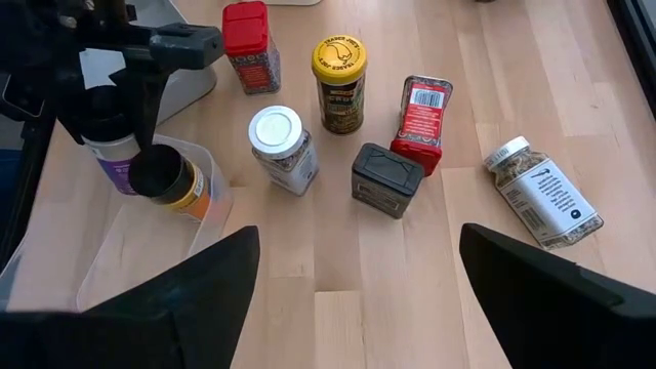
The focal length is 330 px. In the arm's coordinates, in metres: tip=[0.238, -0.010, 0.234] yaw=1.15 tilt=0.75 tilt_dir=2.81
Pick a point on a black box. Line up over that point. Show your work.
Black box: pixel (384, 178)
Going straight down, the gripper lands at: (356, 293)
Gap right in the picture ≈ 0.026 m
Gap up in the picture ≈ 0.086 m
Picture right, in the arm's axes = (cos(yaw), sin(yaw)) = (cos(1.15), sin(1.15)) = (0.408, 0.913)
Picture up, in the arm's axes = (-sin(yaw), cos(yaw)) = (-0.913, 0.408)
Move = gap right × picture right + gap up × picture up = 0.026 × (0.408, 0.913) + 0.086 × (-0.913, 0.408) = (-0.068, 0.059) m
Goal = tip + move = (0.238, -0.010) + (-0.068, 0.059) = (0.170, 0.049) m
Length of the move = √((-0.068)² + 0.059²) = 0.090 m
Lined up already (within 0.02 m)? 0.090 ≥ 0.02, so no
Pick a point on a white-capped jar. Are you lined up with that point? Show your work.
White-capped jar: pixel (540, 190)
Going straight down, the gripper lands at: (356, 293)
Gap right in the picture ≈ 0.172 m
Gap up in the picture ≈ 0.087 m
Picture right, in the arm's axes = (cos(yaw), sin(yaw)) = (cos(1.15), sin(1.15)) = (0.408, 0.913)
Picture up, in the arm's axes = (-sin(yaw), cos(yaw)) = (-0.913, 0.408)
Move = gap right × picture right + gap up × picture up = 0.172 × (0.408, 0.913) + 0.087 × (-0.913, 0.408) = (-0.009, 0.193) m
Goal = tip + move = (0.238, -0.010) + (-0.009, 0.193) = (0.229, 0.183) m
Length of the move = √((-0.009)² + 0.193²) = 0.193 m
Lined up (within 0.02 m)? 0.193 ≥ 0.02, so no
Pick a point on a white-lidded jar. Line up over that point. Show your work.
White-lidded jar: pixel (279, 149)
Going straight down, the gripper lands at: (356, 293)
Gap right in the picture ≈ -0.059 m
Gap up in the picture ≈ 0.103 m
Picture right, in the arm's axes = (cos(yaw), sin(yaw)) = (cos(1.15), sin(1.15)) = (0.408, 0.913)
Picture up, in the arm's axes = (-sin(yaw), cos(yaw)) = (-0.913, 0.408)
Move = gap right × picture right + gap up × picture up = -0.059 × (0.408, 0.913) + 0.103 × (-0.913, 0.408) = (-0.118, -0.012) m
Goal = tip + move = (0.238, -0.010) + (-0.118, -0.012) = (0.120, -0.022) m
Length of the move = √((-0.118)² + (-0.012)²) = 0.119 m
Lined up already (within 0.02 m)? 0.119 ≥ 0.02, so no
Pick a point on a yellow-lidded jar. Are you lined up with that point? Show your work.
Yellow-lidded jar: pixel (338, 82)
Going straight down, the gripper lands at: (356, 293)
Gap right in the picture ≈ -0.011 m
Gap up in the picture ≈ 0.169 m
Picture right, in the arm's axes = (cos(yaw), sin(yaw)) = (cos(1.15), sin(1.15)) = (0.408, 0.913)
Picture up, in the arm's axes = (-sin(yaw), cos(yaw)) = (-0.913, 0.408)
Move = gap right × picture right + gap up × picture up = -0.011 × (0.408, 0.913) + 0.169 × (-0.913, 0.408) = (-0.159, 0.059) m
Goal = tip + move = (0.238, -0.010) + (-0.159, 0.059) = (0.079, 0.049) m
Length of the move = √((-0.159)² + 0.059²) = 0.170 m
Lined up (within 0.02 m)? 0.170 ≥ 0.02, so no
